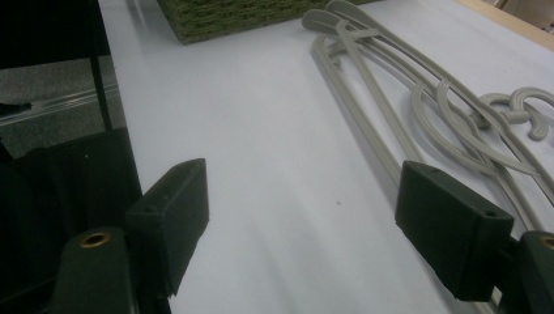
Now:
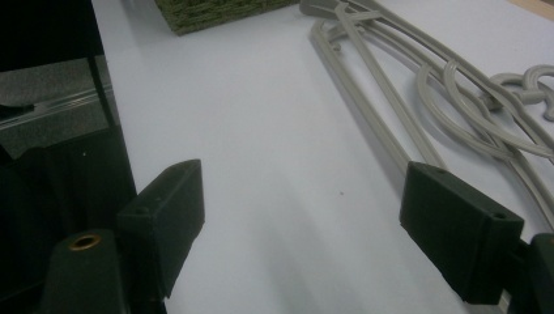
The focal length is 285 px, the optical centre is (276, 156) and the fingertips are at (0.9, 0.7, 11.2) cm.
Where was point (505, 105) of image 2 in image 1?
[492, 124]
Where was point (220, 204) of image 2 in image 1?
[222, 207]
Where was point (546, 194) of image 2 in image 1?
[529, 210]
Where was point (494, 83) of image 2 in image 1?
[483, 102]
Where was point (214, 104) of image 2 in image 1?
[218, 111]
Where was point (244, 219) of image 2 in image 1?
[245, 222]
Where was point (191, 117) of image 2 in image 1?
[195, 122]
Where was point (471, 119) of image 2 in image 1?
[461, 136]
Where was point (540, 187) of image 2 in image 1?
[523, 203]
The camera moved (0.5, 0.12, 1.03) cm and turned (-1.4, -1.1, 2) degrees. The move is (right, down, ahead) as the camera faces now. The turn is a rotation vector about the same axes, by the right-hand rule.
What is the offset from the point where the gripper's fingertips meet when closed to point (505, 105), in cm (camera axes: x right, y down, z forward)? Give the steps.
In image 1: (492, 124)
Lens distortion: small
With the camera's turn undone = (492, 124) rotated by (1.4, 1.1, -2) degrees = (500, 109)
Disparity in x = 500 − 505 = -5 px, too small to triangulate
Estimated depth ≈ 23.6 cm
Right of the camera ≈ 19.1 cm
Down from the camera ≈ -4.3 cm
Offset = (right, down, depth) − fingertips = (19.1, -4.3, 23.6) − (0.9, 0.7, 11.2) = (18.2, -5.0, 12.4) cm
Is that point where the fingertips would close? no
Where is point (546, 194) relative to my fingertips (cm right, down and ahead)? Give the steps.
In image 1: (529, 210)
Lens distortion: small
With the camera's turn undone = (529, 210) rotated by (1.4, 1.1, -2) degrees = (540, 195)
Disparity in x = 540 − 546 = -6 px, too small to triangulate
Estimated depth ≈ 19.7 cm
Right of the camera = (x − centre x) × depth / focal length = (546 − 276) × 19.7 / 285 = 18.7 cm
Down from the camera = (y − centre y) × depth / focal length = (194 − 156) × 19.7 / 285 = 2.6 cm
Offset = (right, down, depth) − fingertips = (18.7, 2.6, 19.7) − (0.9, 0.7, 11.2) = (17.8, 1.9, 8.5) cm
Is that point where the fingertips would close? no
